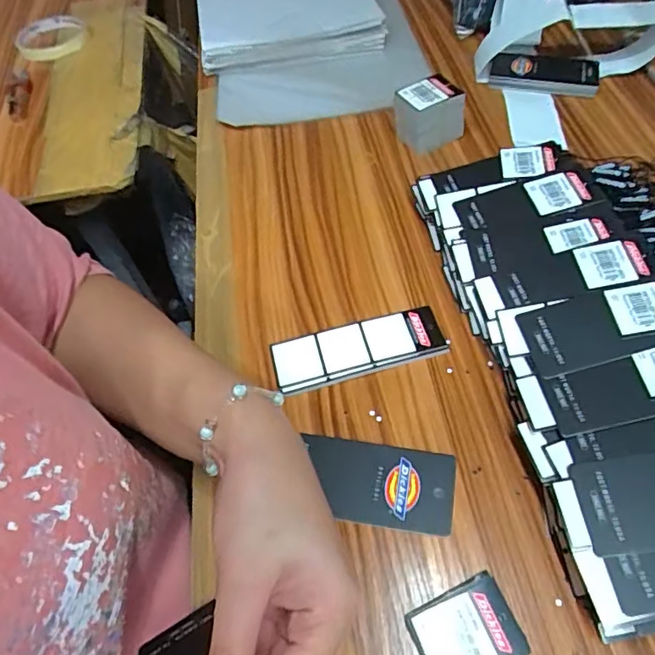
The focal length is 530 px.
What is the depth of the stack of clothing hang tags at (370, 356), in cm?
37.4
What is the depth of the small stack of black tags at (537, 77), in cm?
55.3
